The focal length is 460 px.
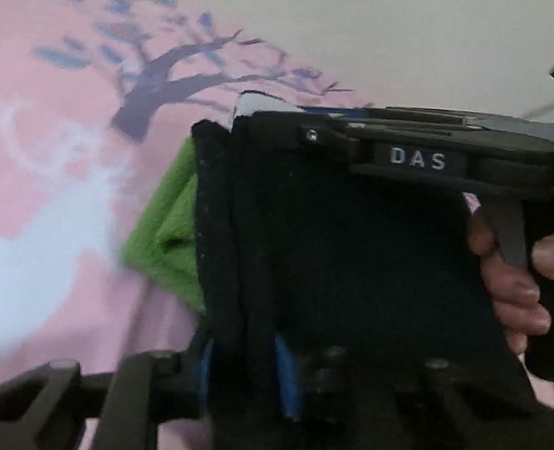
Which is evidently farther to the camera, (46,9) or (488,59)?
(488,59)

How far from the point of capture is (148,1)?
0.491 metres

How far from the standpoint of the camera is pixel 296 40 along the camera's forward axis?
59.6cm

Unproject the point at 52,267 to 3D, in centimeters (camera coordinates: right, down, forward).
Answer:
(-8.5, 1.6, 16.0)

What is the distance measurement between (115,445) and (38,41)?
0.983 feet

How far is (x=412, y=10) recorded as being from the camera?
571 millimetres

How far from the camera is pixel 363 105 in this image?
2.130 ft

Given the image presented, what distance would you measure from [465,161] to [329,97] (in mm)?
490

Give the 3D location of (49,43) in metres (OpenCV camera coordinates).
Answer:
(-0.159, -0.129, 0.278)

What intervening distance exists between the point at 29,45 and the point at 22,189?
14.8cm

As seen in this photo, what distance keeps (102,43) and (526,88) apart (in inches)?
25.01

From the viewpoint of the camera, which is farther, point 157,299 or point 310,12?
point 310,12

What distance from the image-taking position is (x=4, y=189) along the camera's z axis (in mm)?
169

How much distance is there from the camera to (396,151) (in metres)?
0.151

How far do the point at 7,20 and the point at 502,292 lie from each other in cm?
35.3

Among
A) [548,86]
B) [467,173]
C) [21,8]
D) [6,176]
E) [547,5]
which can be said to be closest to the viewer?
[467,173]

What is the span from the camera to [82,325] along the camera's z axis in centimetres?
15.2

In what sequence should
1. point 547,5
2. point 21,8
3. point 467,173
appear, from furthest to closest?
point 547,5, point 21,8, point 467,173

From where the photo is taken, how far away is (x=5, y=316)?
13.4 cm

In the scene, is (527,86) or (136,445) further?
(527,86)

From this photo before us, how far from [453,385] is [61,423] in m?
0.076

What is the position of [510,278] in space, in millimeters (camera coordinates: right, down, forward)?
(94, 21, 166)

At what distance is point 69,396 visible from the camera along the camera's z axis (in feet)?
0.266
